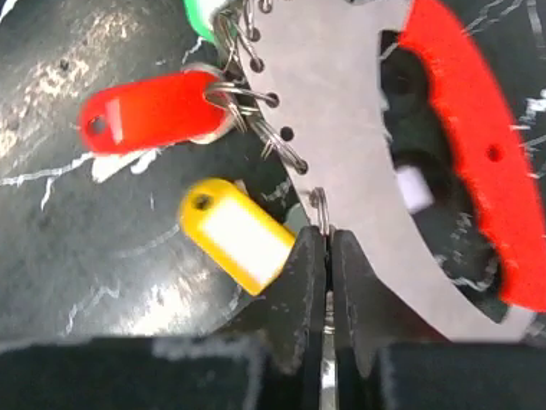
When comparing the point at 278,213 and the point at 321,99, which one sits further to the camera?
the point at 278,213

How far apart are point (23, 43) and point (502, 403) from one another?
19.1 cm

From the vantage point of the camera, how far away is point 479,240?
0.657 feet

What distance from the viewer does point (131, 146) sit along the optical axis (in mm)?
173

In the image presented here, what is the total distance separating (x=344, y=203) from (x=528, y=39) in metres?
0.098

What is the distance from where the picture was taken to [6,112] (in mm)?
190

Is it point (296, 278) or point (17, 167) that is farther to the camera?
point (17, 167)

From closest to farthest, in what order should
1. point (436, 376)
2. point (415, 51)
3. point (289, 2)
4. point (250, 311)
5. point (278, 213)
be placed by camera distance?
point (436, 376) → point (250, 311) → point (289, 2) → point (415, 51) → point (278, 213)

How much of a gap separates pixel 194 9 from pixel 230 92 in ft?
0.103

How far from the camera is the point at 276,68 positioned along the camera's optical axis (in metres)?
0.153

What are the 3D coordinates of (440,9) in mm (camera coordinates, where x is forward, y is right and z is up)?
(172, 53, 62)

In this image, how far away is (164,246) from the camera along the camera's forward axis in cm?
19.7

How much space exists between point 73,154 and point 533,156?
160 millimetres

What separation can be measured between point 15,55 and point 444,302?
156 mm

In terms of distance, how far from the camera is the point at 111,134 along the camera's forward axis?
17.1cm

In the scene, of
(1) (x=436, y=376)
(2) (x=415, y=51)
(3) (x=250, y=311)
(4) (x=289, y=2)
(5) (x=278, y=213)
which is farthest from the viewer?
(5) (x=278, y=213)

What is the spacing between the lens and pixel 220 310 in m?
0.201

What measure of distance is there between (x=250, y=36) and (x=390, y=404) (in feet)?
0.433

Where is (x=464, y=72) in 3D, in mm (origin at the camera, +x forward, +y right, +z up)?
(177, 63, 43)

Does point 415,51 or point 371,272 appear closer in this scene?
point 371,272

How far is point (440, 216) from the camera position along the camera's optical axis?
19.9 cm

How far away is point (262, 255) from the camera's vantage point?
17.9 cm

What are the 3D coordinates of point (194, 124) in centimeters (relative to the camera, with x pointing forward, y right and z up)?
(17.4, -2.3, 2.5)
